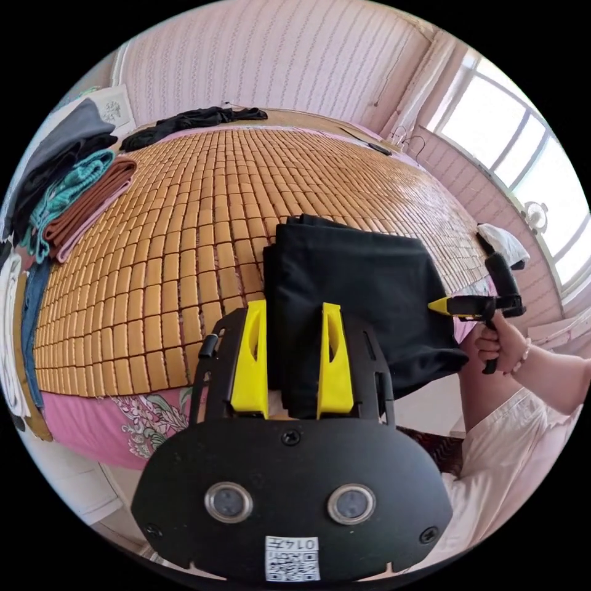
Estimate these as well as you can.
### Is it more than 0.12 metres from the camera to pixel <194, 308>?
Yes.

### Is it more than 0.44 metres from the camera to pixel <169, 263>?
No.

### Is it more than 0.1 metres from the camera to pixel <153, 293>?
Yes.

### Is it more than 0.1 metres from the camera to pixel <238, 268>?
Yes.

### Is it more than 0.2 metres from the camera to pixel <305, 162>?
Yes.

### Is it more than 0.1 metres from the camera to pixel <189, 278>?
Yes.

